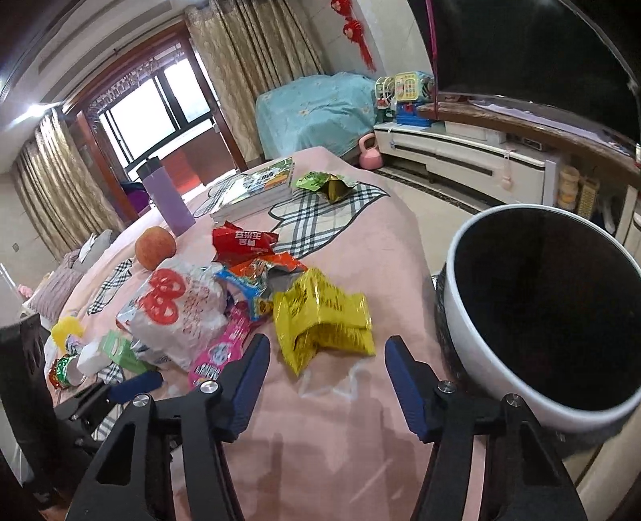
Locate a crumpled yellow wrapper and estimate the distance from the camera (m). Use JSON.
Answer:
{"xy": [324, 316], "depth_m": 0.146}

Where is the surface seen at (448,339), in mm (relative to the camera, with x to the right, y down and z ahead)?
(76, 40, 137)

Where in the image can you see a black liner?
(473,320)

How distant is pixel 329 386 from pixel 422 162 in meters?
1.392

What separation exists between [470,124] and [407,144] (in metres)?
0.497

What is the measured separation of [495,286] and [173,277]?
30.2 cm

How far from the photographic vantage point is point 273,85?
1847mm

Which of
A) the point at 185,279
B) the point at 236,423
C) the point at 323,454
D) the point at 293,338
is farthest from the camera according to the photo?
the point at 185,279

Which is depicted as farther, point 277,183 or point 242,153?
point 242,153

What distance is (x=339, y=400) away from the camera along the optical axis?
0.144 meters

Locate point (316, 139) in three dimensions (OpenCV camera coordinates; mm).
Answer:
(-63, -891, 1445)

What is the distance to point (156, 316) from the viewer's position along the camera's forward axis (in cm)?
15.6

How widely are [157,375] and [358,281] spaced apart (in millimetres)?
207

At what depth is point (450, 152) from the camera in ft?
3.197

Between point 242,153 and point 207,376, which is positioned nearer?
point 207,376

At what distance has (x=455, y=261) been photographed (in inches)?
6.00

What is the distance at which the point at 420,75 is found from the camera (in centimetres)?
98.0

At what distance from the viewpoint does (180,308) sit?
0.575 ft

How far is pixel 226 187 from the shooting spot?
61.5cm

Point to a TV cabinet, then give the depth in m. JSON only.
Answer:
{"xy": [460, 152], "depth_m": 0.920}
